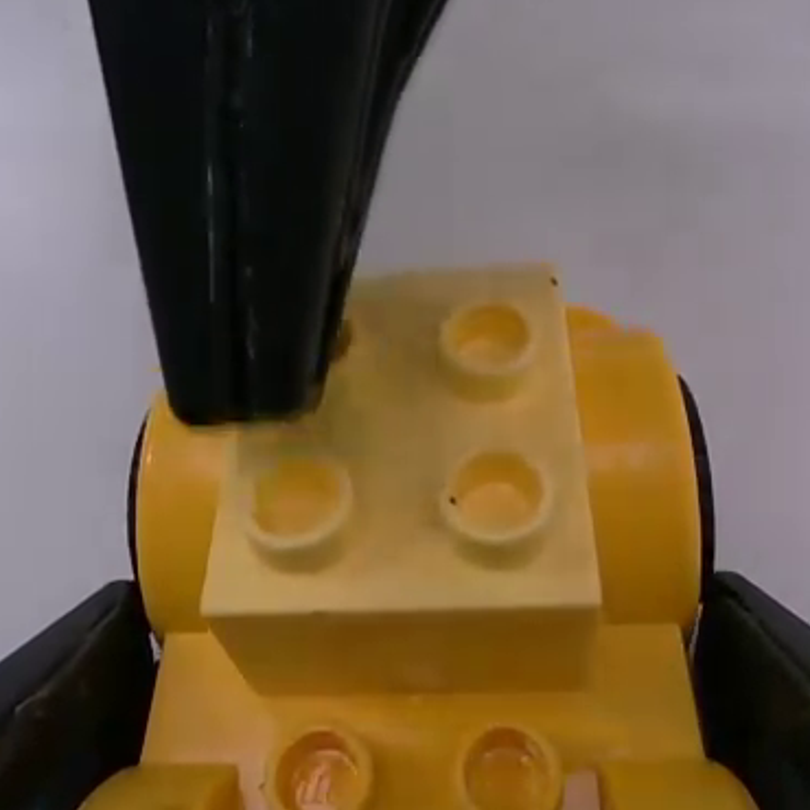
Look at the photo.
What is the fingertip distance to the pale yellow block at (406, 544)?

It's 25 millimetres.

